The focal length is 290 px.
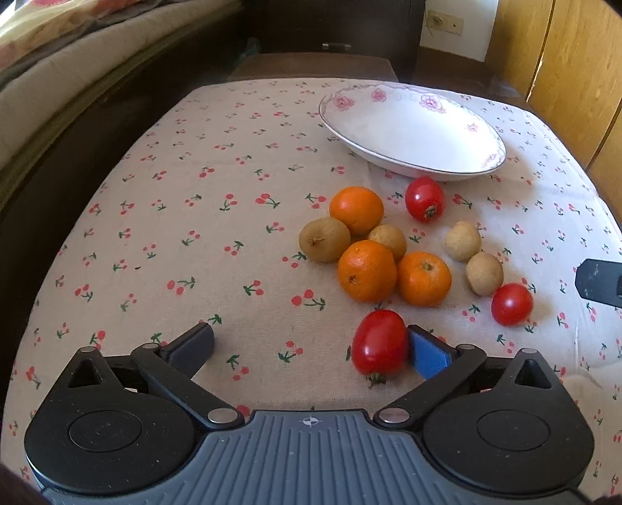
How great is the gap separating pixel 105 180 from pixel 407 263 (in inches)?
11.24

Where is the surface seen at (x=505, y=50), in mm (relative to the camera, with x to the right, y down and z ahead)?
(836, -907, 770)

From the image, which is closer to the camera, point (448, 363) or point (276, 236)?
point (448, 363)

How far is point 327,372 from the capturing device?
144mm

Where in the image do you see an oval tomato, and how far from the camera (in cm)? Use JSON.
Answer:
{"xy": [380, 347], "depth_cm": 12.9}

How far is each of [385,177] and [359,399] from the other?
178 millimetres

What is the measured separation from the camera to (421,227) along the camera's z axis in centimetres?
20.3

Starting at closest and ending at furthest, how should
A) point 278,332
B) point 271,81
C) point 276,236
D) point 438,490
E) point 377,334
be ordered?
point 438,490 < point 377,334 < point 278,332 < point 276,236 < point 271,81

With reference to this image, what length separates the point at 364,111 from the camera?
0.941ft

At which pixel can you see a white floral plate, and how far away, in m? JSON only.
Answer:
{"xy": [459, 116], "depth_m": 0.271}

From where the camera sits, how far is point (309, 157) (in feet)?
0.819

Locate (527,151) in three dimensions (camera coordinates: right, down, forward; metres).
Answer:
(0.281, -0.144, 0.276)

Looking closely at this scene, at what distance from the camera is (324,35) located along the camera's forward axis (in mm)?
731

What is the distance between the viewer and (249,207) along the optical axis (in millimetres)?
212

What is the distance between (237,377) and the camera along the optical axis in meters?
0.141

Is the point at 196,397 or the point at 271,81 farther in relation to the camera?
the point at 271,81

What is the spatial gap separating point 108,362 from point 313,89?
0.397 metres

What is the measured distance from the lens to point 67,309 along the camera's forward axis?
15.4 centimetres

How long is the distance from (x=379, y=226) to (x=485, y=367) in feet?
0.370
